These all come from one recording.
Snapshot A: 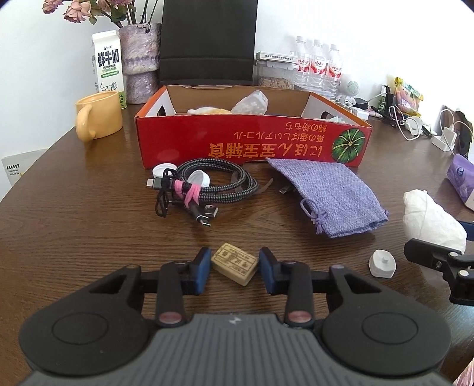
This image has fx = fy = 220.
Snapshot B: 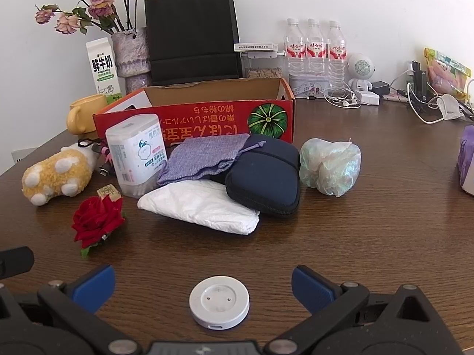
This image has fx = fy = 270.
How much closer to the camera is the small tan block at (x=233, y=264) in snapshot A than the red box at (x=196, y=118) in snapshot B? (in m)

0.237

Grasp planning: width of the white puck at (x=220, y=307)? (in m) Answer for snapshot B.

0.041

